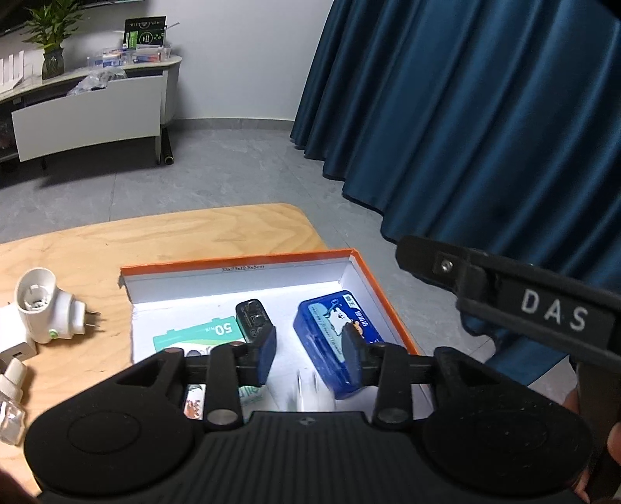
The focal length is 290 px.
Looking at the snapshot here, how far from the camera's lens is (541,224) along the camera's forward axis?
2.043 feet

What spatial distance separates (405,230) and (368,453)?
1.053 m

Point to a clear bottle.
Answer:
(11, 392)

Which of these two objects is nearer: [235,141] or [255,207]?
[255,207]

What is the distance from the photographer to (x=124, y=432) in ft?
0.151

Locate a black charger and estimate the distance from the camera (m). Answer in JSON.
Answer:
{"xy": [252, 319], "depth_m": 0.208}

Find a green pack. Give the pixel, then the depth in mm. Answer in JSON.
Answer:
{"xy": [197, 337], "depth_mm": 200}

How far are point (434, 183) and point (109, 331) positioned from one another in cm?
96.5

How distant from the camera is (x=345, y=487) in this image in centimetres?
4.0

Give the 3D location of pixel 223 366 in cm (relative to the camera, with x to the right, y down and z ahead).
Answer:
(-2.8, 3.3, 8.7)

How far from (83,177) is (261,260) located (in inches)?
44.82

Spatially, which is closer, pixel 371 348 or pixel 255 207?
pixel 371 348

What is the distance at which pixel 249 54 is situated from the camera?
1144mm

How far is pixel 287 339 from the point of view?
0.255 m

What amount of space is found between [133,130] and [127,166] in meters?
0.251

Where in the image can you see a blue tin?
(334,341)

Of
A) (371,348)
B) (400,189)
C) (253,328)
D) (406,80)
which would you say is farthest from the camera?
(400,189)

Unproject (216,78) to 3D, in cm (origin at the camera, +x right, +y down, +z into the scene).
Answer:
(-46.6, -94.6, 118.7)

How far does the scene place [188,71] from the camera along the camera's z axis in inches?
43.02

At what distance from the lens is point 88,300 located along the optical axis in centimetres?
22.1

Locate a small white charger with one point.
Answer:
(11, 345)

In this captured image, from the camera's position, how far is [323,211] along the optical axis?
1.117 metres
